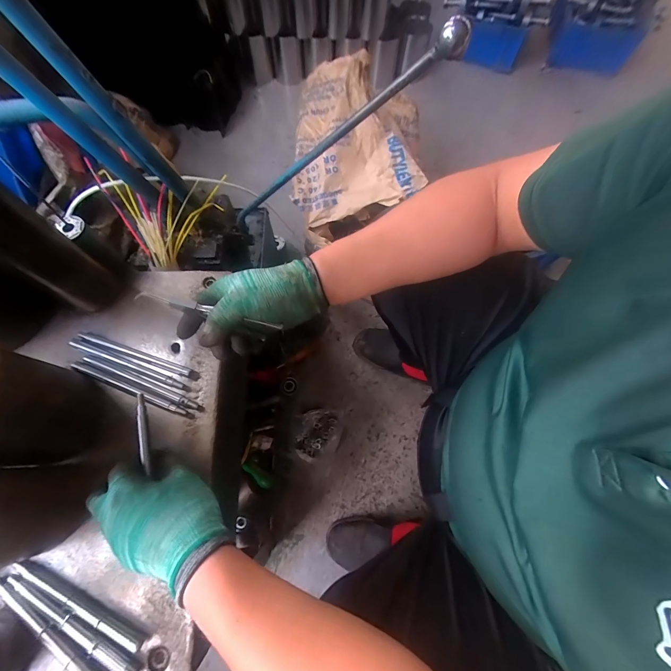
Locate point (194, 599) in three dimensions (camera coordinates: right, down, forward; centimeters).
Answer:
(-11.6, 21.6, 25.9)

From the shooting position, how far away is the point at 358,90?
2.585 ft

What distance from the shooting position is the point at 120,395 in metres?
0.404

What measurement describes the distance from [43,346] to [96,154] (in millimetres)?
272

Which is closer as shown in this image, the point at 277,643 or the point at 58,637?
the point at 277,643

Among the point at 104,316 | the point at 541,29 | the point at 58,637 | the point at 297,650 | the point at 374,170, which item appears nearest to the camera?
the point at 297,650

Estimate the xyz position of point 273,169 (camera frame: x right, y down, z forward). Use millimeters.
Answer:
(-217, -578, 1100)

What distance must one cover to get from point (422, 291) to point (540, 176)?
0.632 feet

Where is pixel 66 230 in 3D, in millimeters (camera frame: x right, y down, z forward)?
(-342, -134, 401)

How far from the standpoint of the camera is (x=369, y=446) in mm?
800

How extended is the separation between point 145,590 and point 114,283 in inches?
14.58

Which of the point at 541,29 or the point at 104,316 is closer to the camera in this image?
the point at 104,316

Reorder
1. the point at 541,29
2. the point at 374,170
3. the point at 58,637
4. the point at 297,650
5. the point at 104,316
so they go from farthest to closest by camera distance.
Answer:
the point at 541,29 > the point at 374,170 > the point at 104,316 > the point at 58,637 > the point at 297,650

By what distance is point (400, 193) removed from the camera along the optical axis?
2.448 feet

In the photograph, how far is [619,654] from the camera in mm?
177

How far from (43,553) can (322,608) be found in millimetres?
309

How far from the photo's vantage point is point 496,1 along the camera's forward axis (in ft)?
3.687

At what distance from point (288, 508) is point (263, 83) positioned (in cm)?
153.7

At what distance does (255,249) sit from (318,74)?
54.9cm

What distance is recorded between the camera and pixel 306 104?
845mm

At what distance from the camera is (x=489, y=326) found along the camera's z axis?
17.53 inches

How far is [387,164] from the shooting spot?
794 millimetres

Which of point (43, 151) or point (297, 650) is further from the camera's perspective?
point (43, 151)
